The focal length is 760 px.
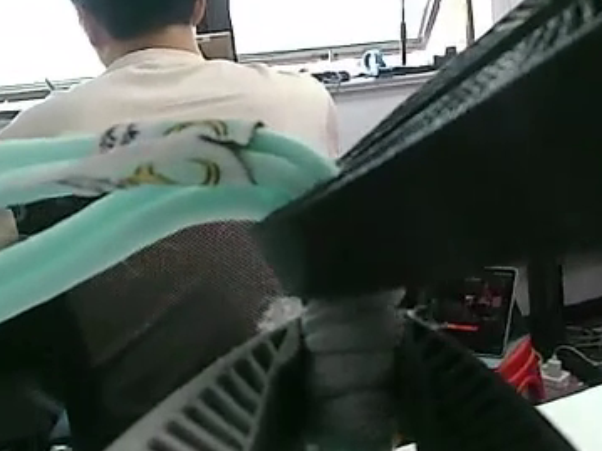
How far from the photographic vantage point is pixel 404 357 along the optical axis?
0.117 meters

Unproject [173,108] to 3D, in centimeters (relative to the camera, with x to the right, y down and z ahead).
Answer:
(-16.5, -15.3, 99.6)

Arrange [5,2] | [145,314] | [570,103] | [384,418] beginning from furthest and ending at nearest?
[5,2]
[145,314]
[384,418]
[570,103]

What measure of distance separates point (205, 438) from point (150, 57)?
3.371 feet

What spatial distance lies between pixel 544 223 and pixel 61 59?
7.667ft

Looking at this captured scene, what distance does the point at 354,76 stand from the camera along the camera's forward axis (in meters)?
2.423

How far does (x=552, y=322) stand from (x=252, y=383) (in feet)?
7.696

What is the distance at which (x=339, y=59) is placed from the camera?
2.424 meters

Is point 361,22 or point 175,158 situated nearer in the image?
point 175,158

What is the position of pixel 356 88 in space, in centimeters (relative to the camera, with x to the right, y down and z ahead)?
(17.4, -43.4, 236.3)

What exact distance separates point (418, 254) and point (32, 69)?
2331 millimetres

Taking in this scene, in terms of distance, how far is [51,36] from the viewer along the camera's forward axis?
2.240 m

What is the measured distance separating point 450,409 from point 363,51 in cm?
240.5

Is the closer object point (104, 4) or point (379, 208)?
point (379, 208)

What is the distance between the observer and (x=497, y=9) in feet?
7.900

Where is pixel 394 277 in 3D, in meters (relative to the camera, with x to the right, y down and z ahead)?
(0.014, 0.008, 0.113)

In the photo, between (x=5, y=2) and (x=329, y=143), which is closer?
(x=329, y=143)

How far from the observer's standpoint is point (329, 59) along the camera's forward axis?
7.928 ft

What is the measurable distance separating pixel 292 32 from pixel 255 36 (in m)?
0.118

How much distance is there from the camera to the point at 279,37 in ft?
7.790

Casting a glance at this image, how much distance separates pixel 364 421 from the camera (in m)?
0.118

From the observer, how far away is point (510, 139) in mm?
90

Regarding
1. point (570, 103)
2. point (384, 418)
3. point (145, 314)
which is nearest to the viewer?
point (570, 103)
